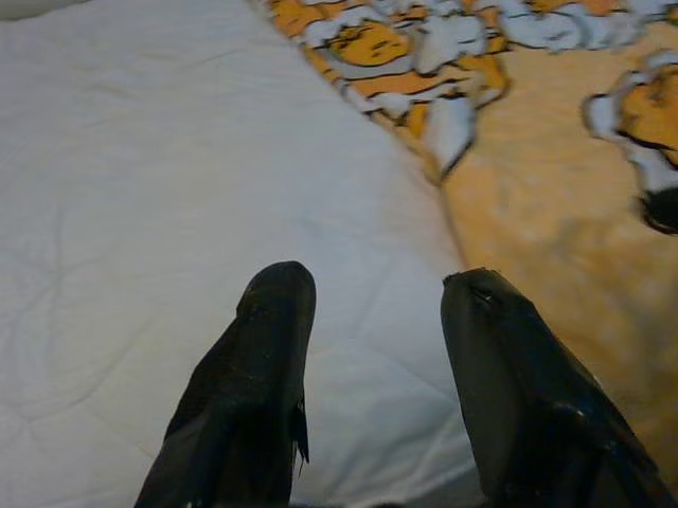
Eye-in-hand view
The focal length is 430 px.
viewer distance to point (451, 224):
348 mm
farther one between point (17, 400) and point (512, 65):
point (512, 65)
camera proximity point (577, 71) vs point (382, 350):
point (382, 350)
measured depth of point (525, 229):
319 mm
